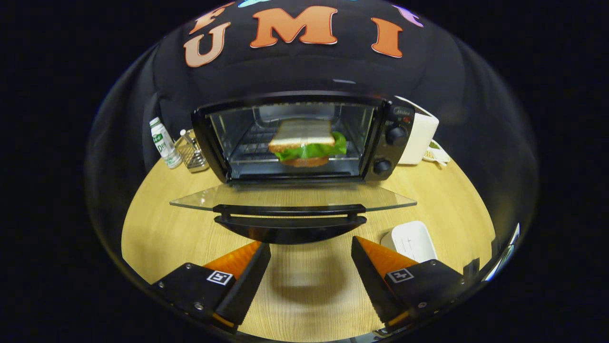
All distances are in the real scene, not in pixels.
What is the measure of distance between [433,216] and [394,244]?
14.6 cm

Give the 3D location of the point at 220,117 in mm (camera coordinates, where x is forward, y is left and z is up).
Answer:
(189, 132, 102)

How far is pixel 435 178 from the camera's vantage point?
1.032ft

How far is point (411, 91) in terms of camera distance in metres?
0.50

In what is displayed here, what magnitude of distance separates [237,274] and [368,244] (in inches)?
4.35

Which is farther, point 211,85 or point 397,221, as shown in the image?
point 211,85

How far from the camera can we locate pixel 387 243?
20.2 cm

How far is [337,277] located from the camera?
0.594 ft

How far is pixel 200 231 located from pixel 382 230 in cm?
33.8

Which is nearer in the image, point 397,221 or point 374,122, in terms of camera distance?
point 374,122

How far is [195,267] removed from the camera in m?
0.06

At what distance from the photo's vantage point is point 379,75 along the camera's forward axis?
1.524 feet

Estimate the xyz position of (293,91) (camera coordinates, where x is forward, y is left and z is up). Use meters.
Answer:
(0.156, 0.018, 0.116)

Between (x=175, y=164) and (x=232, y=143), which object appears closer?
(x=232, y=143)

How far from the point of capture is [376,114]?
0.18 meters

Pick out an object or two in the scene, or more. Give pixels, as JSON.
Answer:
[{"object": "toaster oven", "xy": [304, 138]}, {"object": "door handle", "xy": [289, 220]}]

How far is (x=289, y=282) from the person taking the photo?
0.585 ft

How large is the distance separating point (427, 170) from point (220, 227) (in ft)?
1.69
